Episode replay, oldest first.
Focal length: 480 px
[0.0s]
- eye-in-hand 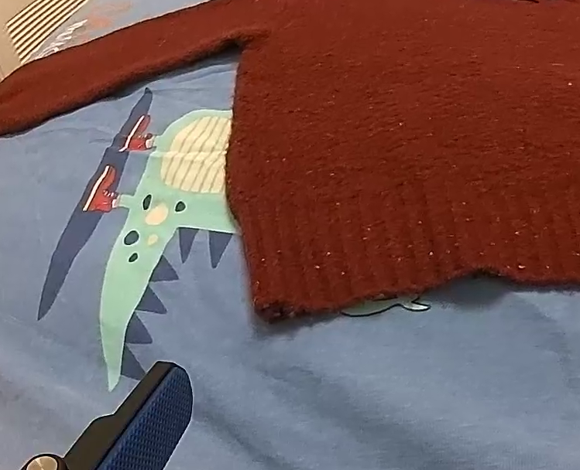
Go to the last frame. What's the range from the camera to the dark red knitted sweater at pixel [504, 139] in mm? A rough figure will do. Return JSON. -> {"answer_mm": 281}
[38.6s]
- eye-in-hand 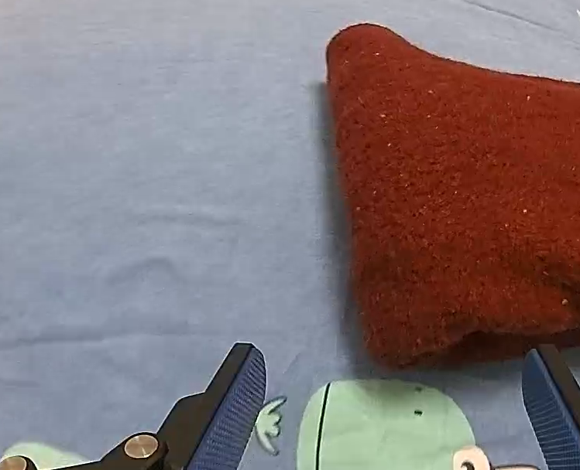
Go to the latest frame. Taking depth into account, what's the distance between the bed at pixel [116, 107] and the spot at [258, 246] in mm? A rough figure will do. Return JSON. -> {"answer_mm": 159}
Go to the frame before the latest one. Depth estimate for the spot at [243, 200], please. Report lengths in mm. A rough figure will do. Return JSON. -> {"answer_mm": 290}
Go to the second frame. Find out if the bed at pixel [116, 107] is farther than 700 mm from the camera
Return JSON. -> {"answer": false}
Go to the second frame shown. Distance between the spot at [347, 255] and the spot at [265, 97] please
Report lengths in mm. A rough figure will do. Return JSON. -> {"answer_mm": 146}
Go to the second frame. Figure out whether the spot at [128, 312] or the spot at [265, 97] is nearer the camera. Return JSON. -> {"answer": "spot at [128, 312]"}
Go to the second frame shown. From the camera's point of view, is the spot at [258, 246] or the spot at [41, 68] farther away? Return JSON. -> {"answer": "spot at [41, 68]"}
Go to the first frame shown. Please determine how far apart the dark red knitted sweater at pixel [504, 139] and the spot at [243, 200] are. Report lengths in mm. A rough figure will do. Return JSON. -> {"answer_mm": 170}
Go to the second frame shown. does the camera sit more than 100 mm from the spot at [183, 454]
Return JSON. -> {"answer": false}
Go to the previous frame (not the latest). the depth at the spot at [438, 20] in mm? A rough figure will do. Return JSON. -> {"answer_mm": 390}
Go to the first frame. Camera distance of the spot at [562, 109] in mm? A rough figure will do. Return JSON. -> {"answer_mm": 292}
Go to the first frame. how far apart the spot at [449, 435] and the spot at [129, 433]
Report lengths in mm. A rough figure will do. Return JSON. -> {"answer_mm": 151}
